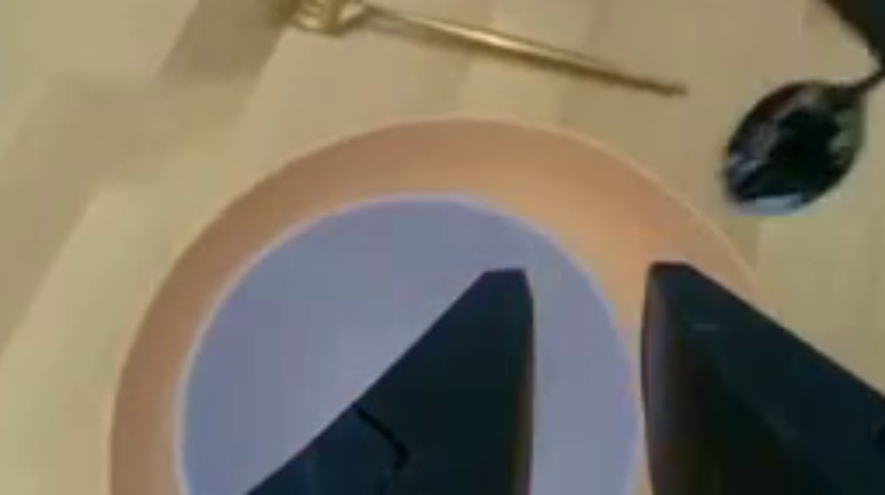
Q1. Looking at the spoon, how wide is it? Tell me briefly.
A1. Somewhere near 4.3 cm.

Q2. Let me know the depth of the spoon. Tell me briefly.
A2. About 33.7 cm from the camera.

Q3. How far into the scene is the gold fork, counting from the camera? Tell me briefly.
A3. 54.7 cm from the camera.

